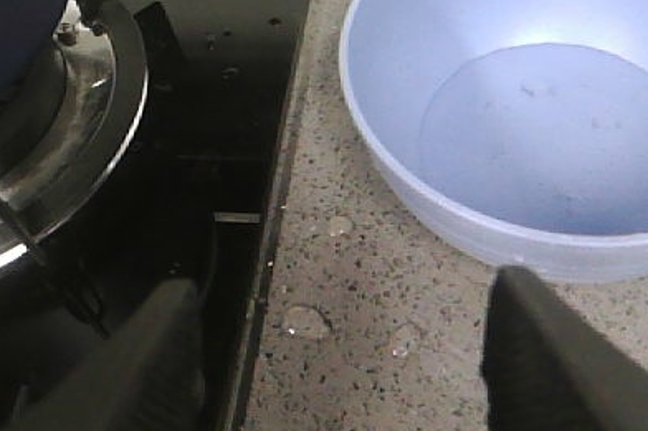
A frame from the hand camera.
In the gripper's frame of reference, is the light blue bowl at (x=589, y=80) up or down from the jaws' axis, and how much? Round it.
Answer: down by 3 cm
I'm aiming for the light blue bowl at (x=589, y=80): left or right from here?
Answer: right
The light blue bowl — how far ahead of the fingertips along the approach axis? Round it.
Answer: 21 cm
